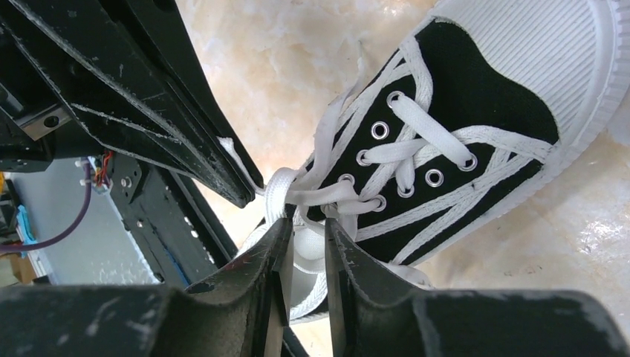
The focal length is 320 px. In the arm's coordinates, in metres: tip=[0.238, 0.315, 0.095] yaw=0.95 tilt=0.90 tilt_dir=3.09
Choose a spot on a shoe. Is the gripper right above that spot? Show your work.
Shoe: at (491, 98)
Going straight down, the gripper lands at: (314, 221)
Gap right in the image: about 0.068 m
Gap up in the image: about 0.057 m
Image right, in the arm's axes = (cos(yaw), sin(yaw)) = (cos(0.95), sin(0.95)) = (0.582, 0.813)
Image up, in the arm's axes = (-sin(yaw), cos(yaw)) = (-0.813, 0.582)
Move = gap right * image right + gap up * image up = 0.068 * (0.582, 0.813) + 0.057 * (-0.813, 0.582) = (-0.007, 0.088) m
Goal = tip + move = (0.238, 0.315) + (-0.007, 0.088) = (0.231, 0.403) m
Length of the move = sqrt((-0.007)^2 + 0.088^2) = 0.088 m
Lined up (within 0.02 m)? 0.088 >= 0.02, so no
